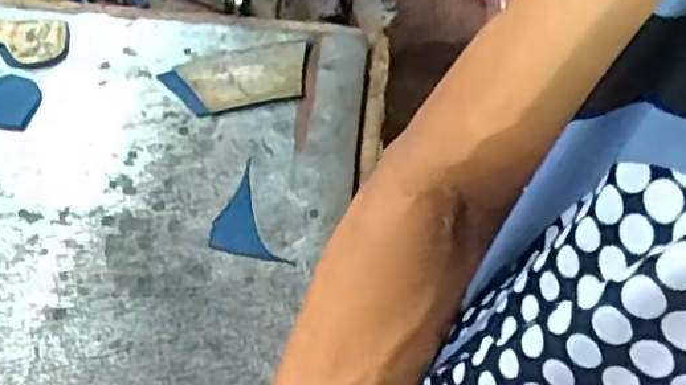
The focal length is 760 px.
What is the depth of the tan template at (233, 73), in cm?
66.6
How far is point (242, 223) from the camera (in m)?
0.581
